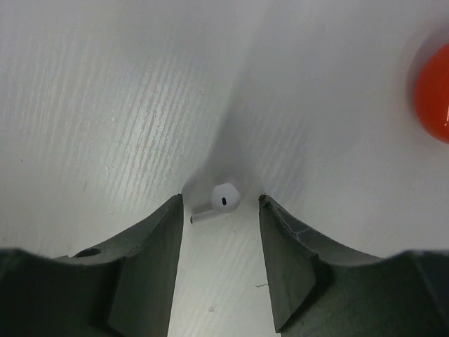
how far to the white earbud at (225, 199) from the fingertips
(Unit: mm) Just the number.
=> 4
